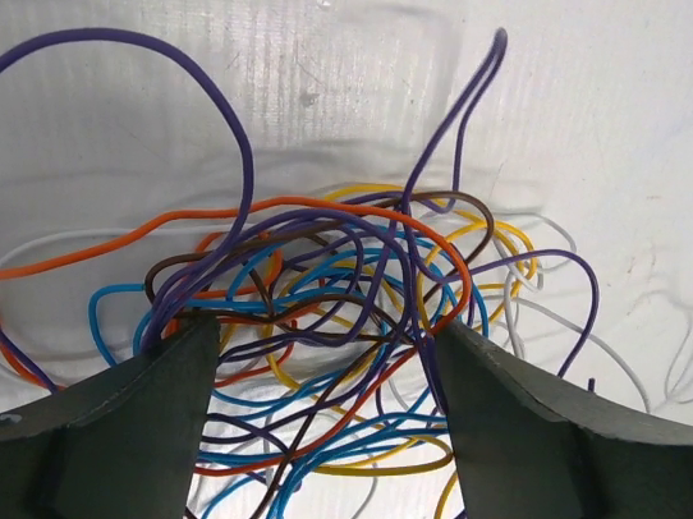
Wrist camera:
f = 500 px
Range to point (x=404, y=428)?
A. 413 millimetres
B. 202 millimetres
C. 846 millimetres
B
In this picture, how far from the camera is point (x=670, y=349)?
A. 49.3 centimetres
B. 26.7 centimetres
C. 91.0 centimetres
B
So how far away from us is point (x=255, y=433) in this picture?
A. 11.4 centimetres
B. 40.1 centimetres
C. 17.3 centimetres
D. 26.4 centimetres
C
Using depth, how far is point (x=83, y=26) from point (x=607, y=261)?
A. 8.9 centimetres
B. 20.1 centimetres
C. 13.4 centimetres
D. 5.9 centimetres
B
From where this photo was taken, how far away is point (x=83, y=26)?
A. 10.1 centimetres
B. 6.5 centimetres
A
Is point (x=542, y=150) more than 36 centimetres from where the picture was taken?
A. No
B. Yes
A
